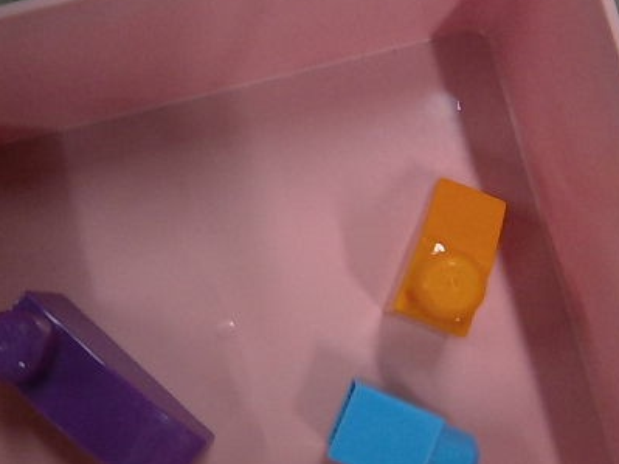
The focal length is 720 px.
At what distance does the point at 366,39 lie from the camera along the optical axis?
325 mm

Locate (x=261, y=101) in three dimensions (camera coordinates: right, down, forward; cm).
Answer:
(-2.3, -6.1, 33.7)

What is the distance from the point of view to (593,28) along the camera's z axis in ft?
0.800

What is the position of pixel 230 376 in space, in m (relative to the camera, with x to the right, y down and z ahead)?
(-0.035, 0.064, 0.320)

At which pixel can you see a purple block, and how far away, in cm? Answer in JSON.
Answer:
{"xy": [92, 388], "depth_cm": 28.6}

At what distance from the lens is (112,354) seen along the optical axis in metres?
0.305

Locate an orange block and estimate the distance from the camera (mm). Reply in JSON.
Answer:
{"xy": [450, 256], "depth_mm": 267}

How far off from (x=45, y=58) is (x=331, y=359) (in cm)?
17.1

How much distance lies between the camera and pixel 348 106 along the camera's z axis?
1.102 feet

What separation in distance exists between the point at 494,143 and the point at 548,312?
0.081 m

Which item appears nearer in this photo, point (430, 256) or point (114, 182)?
point (430, 256)

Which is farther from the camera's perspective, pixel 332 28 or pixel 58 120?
pixel 58 120

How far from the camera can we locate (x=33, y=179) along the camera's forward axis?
1.100 ft

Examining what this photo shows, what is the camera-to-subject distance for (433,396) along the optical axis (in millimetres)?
316

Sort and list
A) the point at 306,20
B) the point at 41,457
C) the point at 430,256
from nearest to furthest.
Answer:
the point at 430,256, the point at 306,20, the point at 41,457

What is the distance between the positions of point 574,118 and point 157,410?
0.201 meters

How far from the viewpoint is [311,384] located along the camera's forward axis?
31.8cm

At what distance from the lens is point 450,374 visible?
0.317 m

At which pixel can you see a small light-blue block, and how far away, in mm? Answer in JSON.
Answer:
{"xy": [402, 443], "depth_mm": 283}

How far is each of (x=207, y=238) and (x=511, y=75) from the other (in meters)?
0.158
